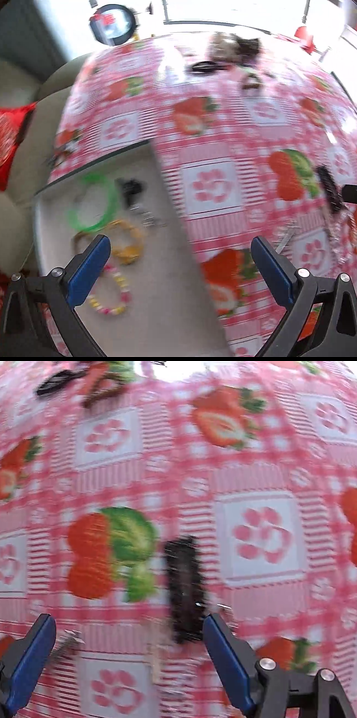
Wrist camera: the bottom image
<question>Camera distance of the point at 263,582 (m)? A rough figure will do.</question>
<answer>roughly 0.17 m</answer>
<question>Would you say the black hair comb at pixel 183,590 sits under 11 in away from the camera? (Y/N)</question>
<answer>Y</answer>
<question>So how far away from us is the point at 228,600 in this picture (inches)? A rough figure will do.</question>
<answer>roughly 7 in</answer>
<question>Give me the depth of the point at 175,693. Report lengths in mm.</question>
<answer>roughly 159 mm</answer>
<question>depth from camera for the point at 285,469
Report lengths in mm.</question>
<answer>roughly 189 mm</answer>
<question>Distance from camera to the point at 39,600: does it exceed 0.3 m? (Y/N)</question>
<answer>N</answer>
